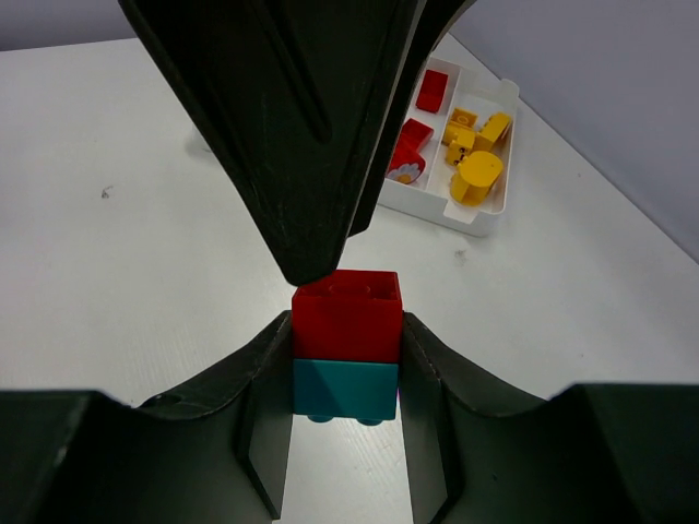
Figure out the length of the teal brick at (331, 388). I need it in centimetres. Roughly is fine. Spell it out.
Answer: three centimetres
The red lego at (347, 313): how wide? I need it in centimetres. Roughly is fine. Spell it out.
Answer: three centimetres
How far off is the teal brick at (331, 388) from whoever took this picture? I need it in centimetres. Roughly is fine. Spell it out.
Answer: thirteen centimetres
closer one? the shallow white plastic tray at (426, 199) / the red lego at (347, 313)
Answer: the red lego
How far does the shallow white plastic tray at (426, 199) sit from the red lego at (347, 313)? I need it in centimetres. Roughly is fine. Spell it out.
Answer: thirty-three centimetres
